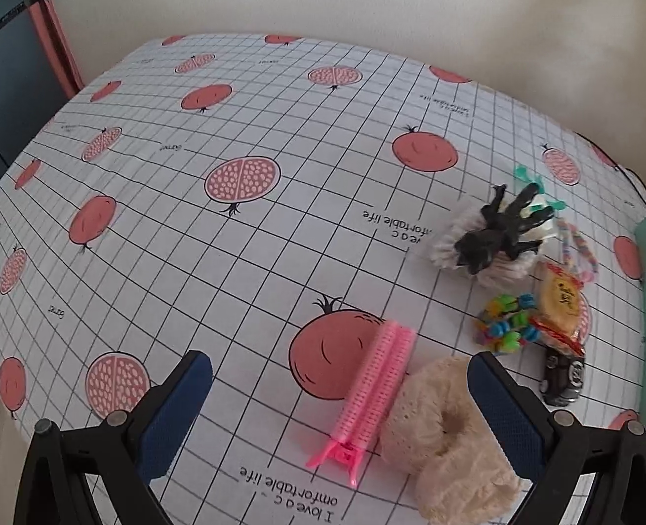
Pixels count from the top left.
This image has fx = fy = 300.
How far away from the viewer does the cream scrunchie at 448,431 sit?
Around 133 millimetres.
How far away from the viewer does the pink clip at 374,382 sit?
Around 151 millimetres.
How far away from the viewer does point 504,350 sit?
Around 168 millimetres.
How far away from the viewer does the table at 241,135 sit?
Around 276 millimetres.
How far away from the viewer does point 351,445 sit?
Around 136 millimetres.
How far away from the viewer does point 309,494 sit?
Around 139 millimetres.
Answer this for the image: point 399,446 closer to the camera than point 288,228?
Yes.
